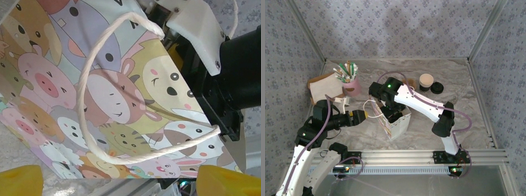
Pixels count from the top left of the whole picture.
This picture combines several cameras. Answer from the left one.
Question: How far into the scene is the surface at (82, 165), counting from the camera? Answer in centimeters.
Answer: 28.4 cm

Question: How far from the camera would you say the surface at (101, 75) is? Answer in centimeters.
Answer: 16.6 cm

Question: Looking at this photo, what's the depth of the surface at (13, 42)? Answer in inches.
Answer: 7.2 in

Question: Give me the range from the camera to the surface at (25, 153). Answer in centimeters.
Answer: 31.5 cm

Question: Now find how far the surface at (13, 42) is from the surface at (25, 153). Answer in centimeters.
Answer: 19.3 cm

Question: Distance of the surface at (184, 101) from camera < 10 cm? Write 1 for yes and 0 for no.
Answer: 0

